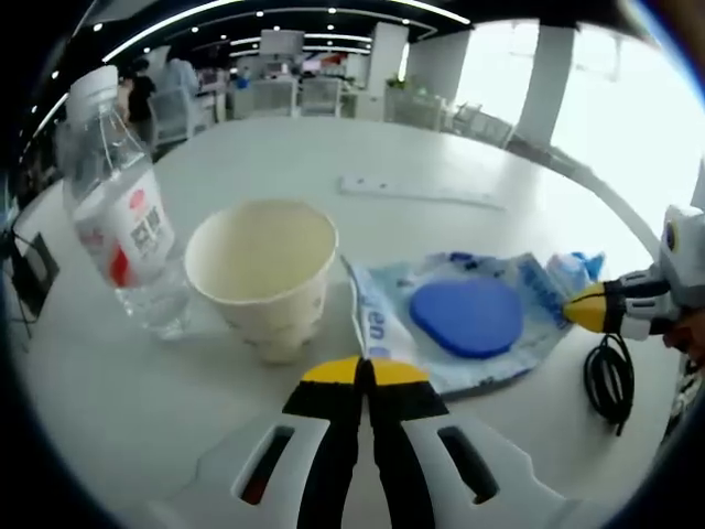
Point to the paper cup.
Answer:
[264, 270]

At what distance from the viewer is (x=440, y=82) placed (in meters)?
3.525

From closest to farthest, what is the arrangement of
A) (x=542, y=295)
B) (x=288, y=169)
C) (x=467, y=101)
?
(x=542, y=295) → (x=288, y=169) → (x=467, y=101)

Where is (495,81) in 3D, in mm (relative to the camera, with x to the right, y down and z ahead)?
(1942, -2588, 2244)

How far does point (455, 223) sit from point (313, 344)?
9.00 inches

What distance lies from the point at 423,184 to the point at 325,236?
0.291 meters

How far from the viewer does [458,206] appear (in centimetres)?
31.8

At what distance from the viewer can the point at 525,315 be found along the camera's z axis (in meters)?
0.169

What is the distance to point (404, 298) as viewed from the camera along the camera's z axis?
0.564 ft

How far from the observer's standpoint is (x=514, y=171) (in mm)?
603

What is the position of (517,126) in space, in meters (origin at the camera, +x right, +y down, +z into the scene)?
(1.936, -1.651, 2.090)

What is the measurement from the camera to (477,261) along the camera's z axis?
21.1 centimetres

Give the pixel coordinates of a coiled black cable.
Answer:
[607,374]

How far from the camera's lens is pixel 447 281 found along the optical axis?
7.38 inches

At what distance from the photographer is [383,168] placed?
1.264 feet

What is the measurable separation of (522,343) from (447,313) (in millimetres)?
74

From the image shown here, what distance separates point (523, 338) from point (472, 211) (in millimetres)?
216

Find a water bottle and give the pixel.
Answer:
(116, 220)

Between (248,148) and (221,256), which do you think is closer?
(221,256)

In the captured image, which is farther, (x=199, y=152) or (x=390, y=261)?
(x=199, y=152)

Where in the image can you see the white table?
(132,408)
